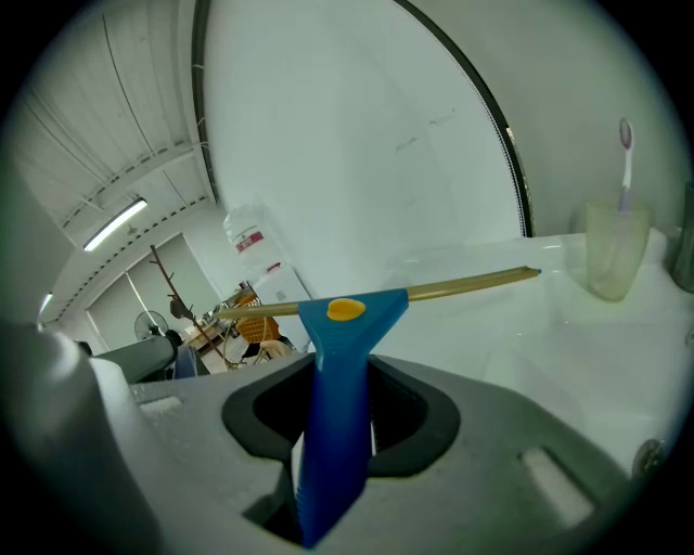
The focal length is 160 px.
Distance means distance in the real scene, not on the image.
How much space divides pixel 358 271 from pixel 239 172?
3.737 feet

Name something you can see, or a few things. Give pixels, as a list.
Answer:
- blade [467, 285]
- blue handle [337, 370]

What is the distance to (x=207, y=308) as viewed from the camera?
2927 millimetres

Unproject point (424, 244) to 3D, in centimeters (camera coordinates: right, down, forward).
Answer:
(15.5, -6.4, 30.2)

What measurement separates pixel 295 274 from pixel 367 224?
76.9 cm

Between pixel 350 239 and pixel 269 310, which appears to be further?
pixel 350 239

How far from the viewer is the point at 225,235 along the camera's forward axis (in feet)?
9.474

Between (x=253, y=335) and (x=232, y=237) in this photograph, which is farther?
(x=253, y=335)

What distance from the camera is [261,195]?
808 millimetres

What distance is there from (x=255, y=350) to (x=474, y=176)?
140.7 cm

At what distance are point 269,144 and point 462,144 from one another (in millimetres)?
637

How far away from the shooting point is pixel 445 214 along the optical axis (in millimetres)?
240

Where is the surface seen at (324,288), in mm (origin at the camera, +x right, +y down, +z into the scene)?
(-110, 62, 856)

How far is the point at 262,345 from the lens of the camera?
581 millimetres

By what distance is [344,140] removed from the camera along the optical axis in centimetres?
28.9

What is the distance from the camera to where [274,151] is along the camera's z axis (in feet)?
1.594

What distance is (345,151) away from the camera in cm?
30.5

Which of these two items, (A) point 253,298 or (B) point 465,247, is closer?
(B) point 465,247
